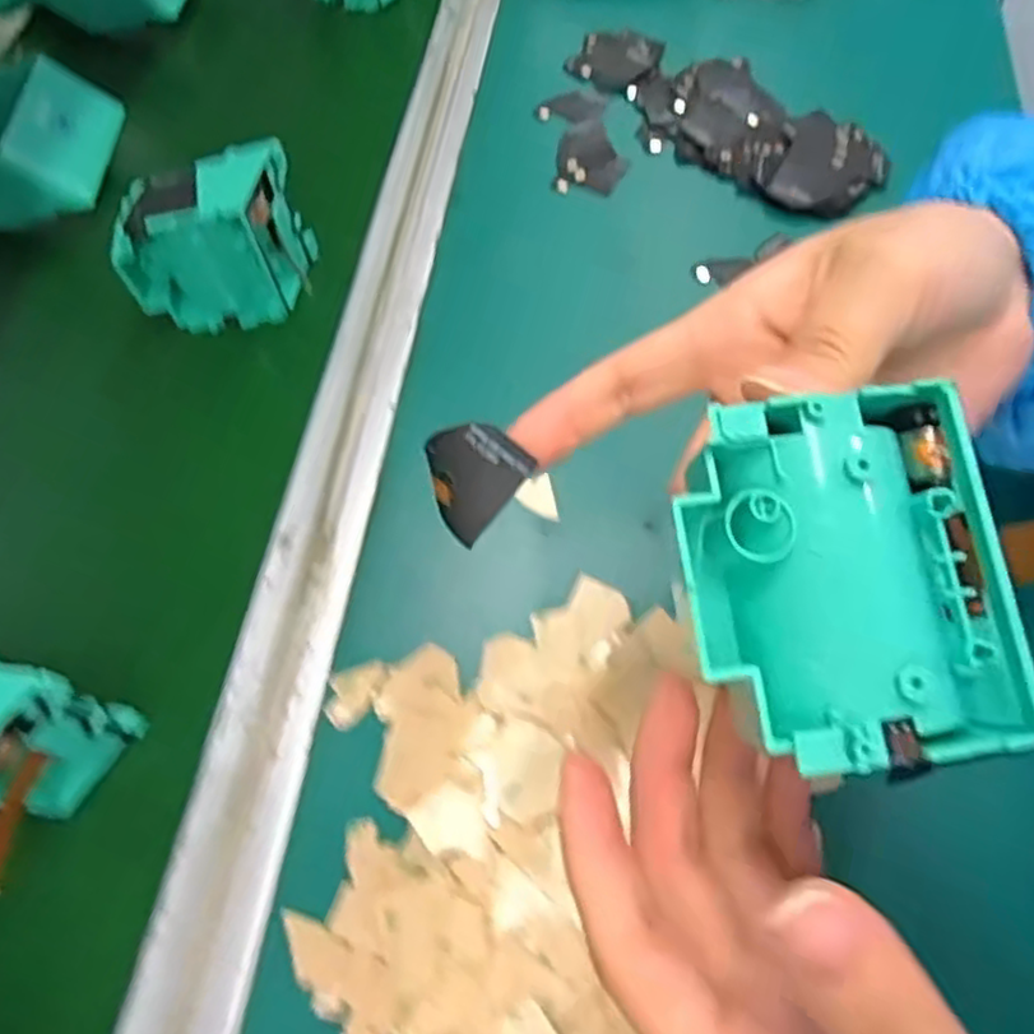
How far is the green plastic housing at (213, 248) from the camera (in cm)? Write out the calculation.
Endpoints: (121, 282), (302, 218)
True span ≈ 8.9 cm
Span in pixels = √((302 - 121)² + (282 - 218)²) = 192 px
Focal length ≈ 840 px
Distance from the camera = focal length × true span / span in pixels = 840 × 8.9 / 192 = 38.9 cm
